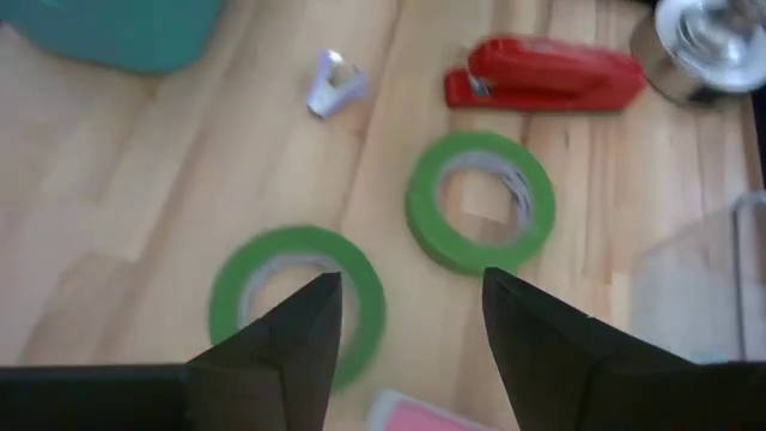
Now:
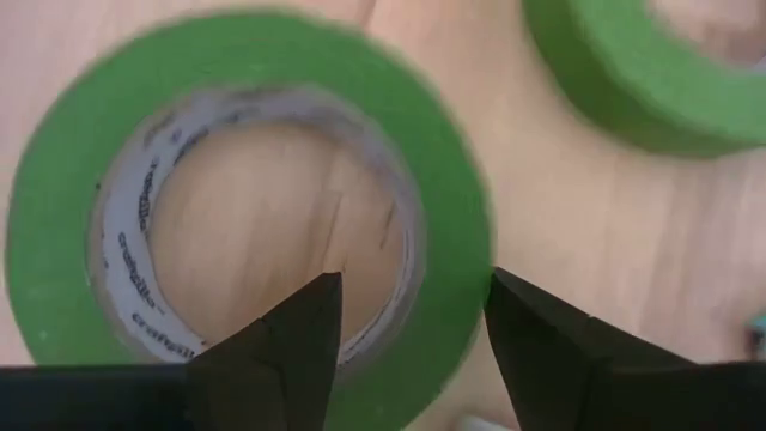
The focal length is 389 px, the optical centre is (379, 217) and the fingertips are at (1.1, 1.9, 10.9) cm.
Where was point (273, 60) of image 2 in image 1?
[303, 244]
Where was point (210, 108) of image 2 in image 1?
[278, 260]
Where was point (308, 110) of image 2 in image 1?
[314, 259]
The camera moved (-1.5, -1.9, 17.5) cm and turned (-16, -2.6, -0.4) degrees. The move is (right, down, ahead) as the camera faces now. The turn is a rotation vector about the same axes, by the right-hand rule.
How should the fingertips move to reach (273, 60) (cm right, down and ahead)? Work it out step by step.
Match in image 1: (303, 244)
Lens distortion: small
With the camera's turn undone = (303, 244) rotated by (16, 2.6, 0.4) degrees = (320, 134)
Disparity in y = 134 - 60 = 74 px
Pixels from centre = 134 - 217 = -83 px
Depth = (focal length * move down - pixels from centre * move ahead) / disparity = (389 * (-1.9) - (-83) * 17.5) / 74 = (-739.1 - (-1452.5)) / 74 = 713.4 / 74 = 9.6 cm
Right of the camera = (x - centre x) * depth / focal length = (273 - 379) * 9.6 / 389 = -2.6 cm
Down from the camera = (y - centre y) * depth / focal length = (60 - 217) * 9.6 / 389 = -3.9 cm
Offset = (right, down, depth) - fingertips = (-2.6, -3.9, 9.6) - (1.1, 1.9, 10.9) = (-3.7, -5.8, -1.3) cm
Between the fingers? no
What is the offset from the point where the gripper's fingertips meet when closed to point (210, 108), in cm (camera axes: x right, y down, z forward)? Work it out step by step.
Match in image 1: (278, 260)
Lens distortion: small
With the camera's turn undone = (278, 260) rotated by (16, 2.6, 0.4) degrees = (296, 150)
Disparity in x = 296 - 210 = 86 px
Pixels from centre = 296 - 379 = -83 px
Depth = (focal length * move right - pixels from centre * move ahead) / disparity = (389 * (-1.5) - (-83) * 17.5) / 86 = (-583.5 - (-1452.5)) / 86 = 869 / 86 = 10.1 cm
Right of the camera = (x - centre x) * depth / focal length = (210 - 379) * 10.1 / 389 = -4.4 cm
Down from the camera = (y - centre y) * depth / focal length = (108 - 217) * 10.1 / 389 = -2.8 cm
Offset = (right, down, depth) - fingertips = (-4.4, -2.8, 10.1) - (1.1, 1.9, 10.9) = (-5.5, -4.7, -0.8) cm
Between the fingers? no
